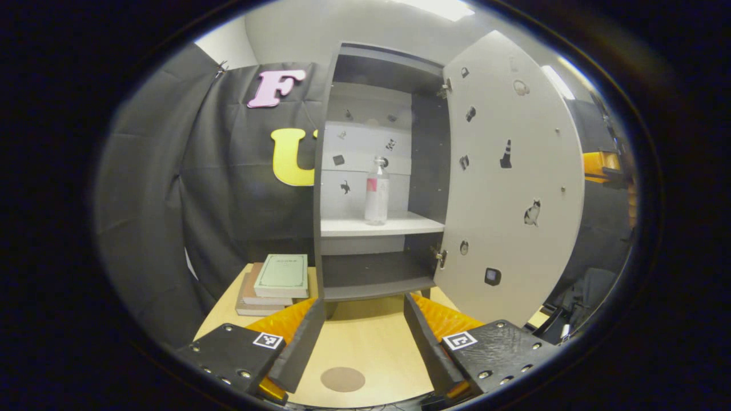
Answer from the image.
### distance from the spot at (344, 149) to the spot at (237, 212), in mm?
516 mm.

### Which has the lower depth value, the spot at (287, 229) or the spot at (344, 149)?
The spot at (344, 149).

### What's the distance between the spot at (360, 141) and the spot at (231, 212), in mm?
602 mm.

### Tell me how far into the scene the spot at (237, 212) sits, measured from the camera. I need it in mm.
620 mm.

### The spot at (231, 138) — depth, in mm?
565 mm.

